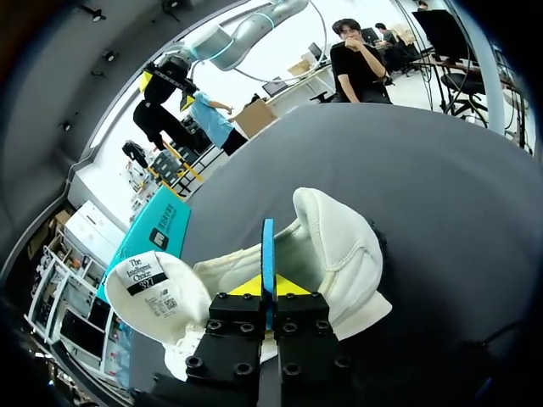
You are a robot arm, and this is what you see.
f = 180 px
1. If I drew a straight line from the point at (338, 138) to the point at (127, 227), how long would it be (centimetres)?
roughly 352.3 centimetres
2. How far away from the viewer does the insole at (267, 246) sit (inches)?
roughly 4.4 inches
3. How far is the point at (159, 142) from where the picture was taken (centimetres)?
roughly 163.5 centimetres
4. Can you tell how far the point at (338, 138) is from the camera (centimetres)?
roughly 35.0 centimetres
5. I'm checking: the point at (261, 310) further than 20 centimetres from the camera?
no
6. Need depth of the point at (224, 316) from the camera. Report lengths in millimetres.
roughly 70 millimetres
